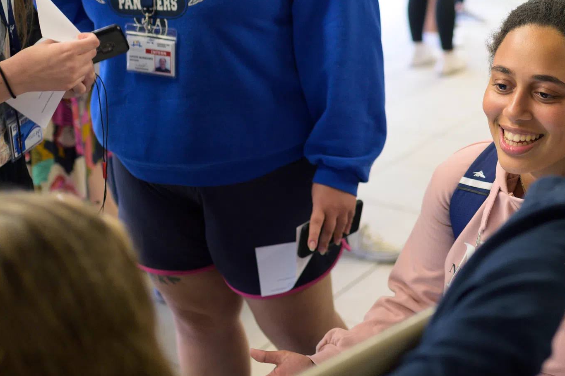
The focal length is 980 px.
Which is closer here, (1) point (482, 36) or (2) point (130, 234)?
(2) point (130, 234)

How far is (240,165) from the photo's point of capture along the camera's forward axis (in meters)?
1.77

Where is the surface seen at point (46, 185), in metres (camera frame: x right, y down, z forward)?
(-0.66, -0.01, 2.88)

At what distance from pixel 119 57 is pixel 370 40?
18.0 inches

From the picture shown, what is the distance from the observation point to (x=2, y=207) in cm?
73

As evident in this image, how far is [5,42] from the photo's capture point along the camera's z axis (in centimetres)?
159

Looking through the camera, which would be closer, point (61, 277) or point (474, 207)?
point (61, 277)

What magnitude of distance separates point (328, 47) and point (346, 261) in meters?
1.65

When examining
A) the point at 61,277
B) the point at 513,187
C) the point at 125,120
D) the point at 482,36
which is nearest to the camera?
the point at 61,277

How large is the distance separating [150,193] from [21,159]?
23 centimetres

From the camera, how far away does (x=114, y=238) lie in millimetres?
766

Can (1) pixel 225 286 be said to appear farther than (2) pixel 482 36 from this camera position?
No

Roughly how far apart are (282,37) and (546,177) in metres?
0.94

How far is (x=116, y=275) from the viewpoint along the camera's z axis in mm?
743

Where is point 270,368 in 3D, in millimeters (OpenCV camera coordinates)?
(-31, 509, 2793)

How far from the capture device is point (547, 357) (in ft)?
2.47

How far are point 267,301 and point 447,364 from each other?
3.97 feet

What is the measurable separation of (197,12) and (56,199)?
0.98 m

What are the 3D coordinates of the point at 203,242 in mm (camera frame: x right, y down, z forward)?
(-149, 105, 1905)

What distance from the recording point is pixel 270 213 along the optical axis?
181cm

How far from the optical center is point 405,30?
6325 millimetres

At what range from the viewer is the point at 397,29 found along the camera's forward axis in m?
6.35

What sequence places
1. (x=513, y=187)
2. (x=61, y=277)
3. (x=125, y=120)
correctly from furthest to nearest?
(x=125, y=120) → (x=513, y=187) → (x=61, y=277)
